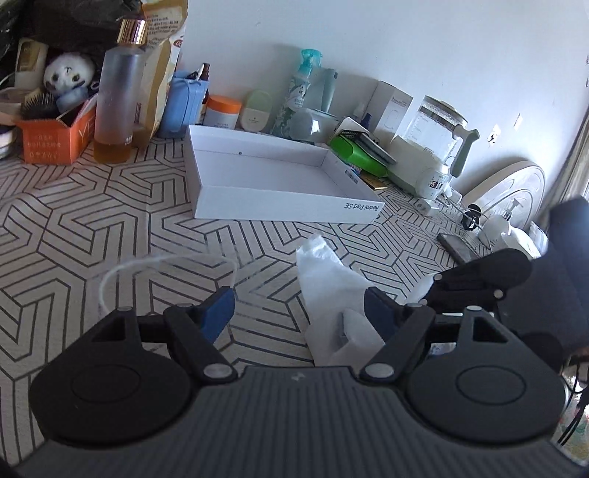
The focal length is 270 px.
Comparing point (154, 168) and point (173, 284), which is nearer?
point (173, 284)

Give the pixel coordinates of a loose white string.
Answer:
(126, 264)

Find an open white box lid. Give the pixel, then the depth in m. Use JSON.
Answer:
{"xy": [265, 177], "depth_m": 0.410}

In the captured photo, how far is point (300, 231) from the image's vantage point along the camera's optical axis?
332mm

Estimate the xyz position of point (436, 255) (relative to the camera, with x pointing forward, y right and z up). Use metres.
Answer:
(0.423, 0.237, -0.049)

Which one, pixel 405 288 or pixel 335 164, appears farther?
pixel 335 164

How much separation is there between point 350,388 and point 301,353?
15.8 cm

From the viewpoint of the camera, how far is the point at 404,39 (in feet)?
1.78

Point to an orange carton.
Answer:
(52,136)

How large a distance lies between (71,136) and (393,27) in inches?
27.39

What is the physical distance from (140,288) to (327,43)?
1.909ft

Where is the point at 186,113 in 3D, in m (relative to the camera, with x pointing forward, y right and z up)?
(0.367, -0.167, 0.173)

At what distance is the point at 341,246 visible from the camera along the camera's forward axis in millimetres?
340

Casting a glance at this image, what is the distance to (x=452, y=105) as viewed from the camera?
73.5 cm

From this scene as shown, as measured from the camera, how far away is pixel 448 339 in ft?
0.27

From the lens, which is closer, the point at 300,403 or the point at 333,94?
the point at 300,403

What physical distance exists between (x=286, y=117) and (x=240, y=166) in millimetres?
210

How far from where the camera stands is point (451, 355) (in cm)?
6.0

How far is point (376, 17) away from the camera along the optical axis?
0.49 meters

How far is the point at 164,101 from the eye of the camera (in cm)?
32.7

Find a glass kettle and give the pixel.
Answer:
(434,147)
